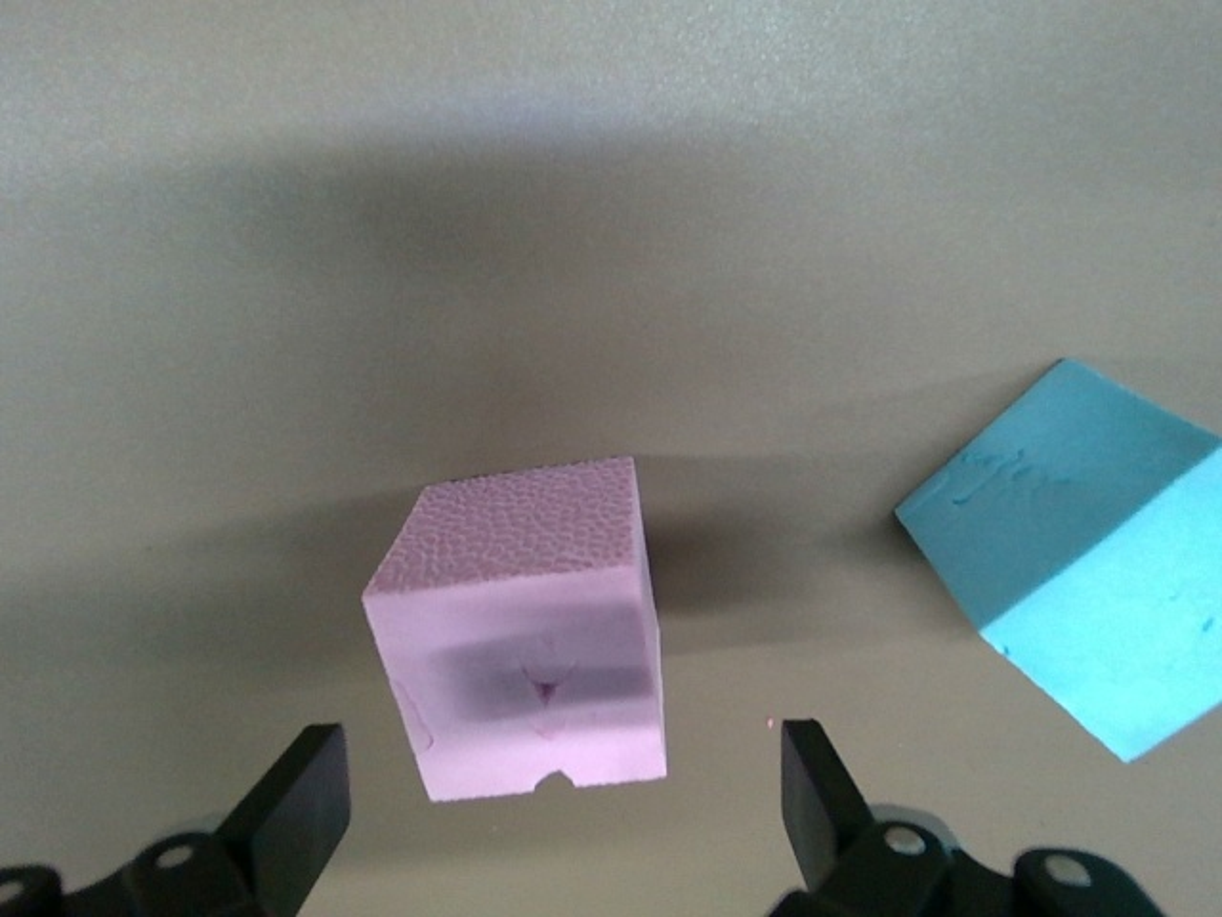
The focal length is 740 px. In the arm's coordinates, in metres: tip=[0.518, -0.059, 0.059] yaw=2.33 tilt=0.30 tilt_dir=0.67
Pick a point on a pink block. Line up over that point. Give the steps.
Pink block: at (510, 612)
Going straight down, the gripper lands at: (568, 708)
Gap right in the picture ≈ -0.012 m
Gap up in the picture ≈ 0.027 m
Picture right, in the arm's axes = (cos(yaw), sin(yaw)) = (cos(2.33), sin(2.33)) = (-0.688, 0.725)
Picture up, in the arm's axes = (-sin(yaw), cos(yaw)) = (-0.725, -0.688)
Move = gap right × picture right + gap up × picture up = -0.012 × (-0.688, 0.725) + 0.027 × (-0.725, -0.688) = (-0.011, -0.027) m
Goal = tip + move = (0.518, -0.059) + (-0.011, -0.027) = (0.507, -0.086) m
Length of the move = √((-0.011)² + (-0.027)²) = 0.029 m
Already lined up (within 0.02 m)? 0.029 ≥ 0.02, so no
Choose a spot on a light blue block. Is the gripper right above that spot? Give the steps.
Light blue block: at (1072, 526)
Going straight down, the gripper lands at: (568, 708)
Gap right in the picture ≈ 0.108 m
Gap up in the picture ≈ 0.045 m
Picture right, in the arm's axes = (cos(yaw), sin(yaw)) = (cos(2.33), sin(2.33)) = (-0.688, 0.725)
Picture up, in the arm's axes = (-sin(yaw), cos(yaw)) = (-0.725, -0.688)
Move = gap right × picture right + gap up × picture up = 0.108 × (-0.688, 0.725) + 0.045 × (-0.725, -0.688) = (-0.107, 0.047) m
Goal = tip + move = (0.518, -0.059) + (-0.107, 0.047) = (0.411, -0.012) m
Length of the move = √((-0.107)² + 0.047²) = 0.117 m
Lined up (within 0.02 m)? 0.117 ≥ 0.02, so no
